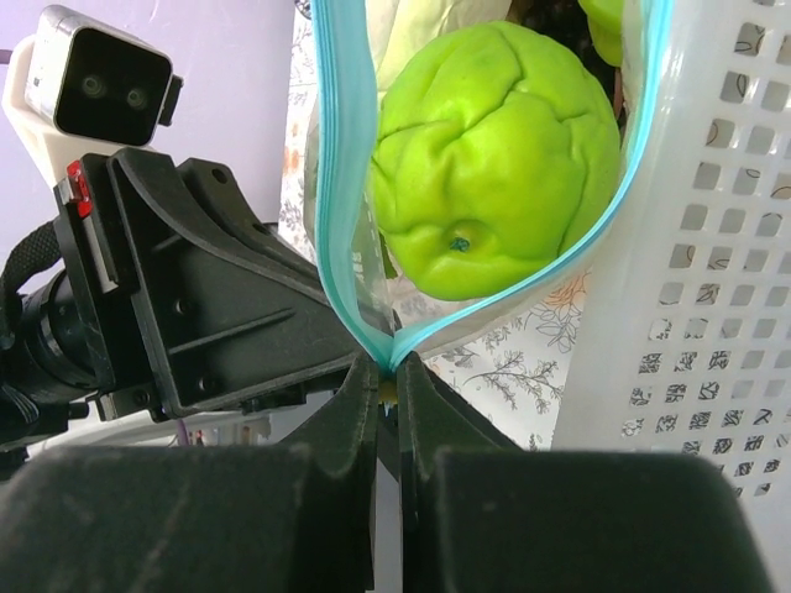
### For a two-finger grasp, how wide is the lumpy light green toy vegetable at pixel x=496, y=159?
7 centimeters

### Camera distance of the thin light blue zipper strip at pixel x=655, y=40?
11 centimeters

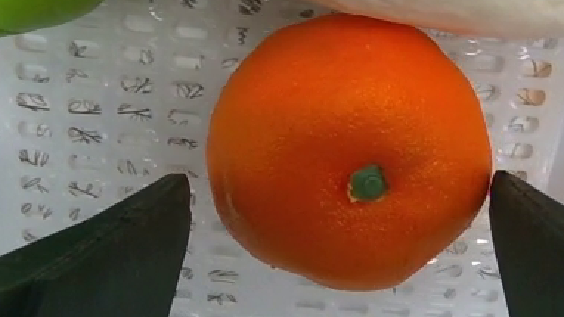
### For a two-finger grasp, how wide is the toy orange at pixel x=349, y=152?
7 centimeters

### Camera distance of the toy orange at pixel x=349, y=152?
13 centimeters

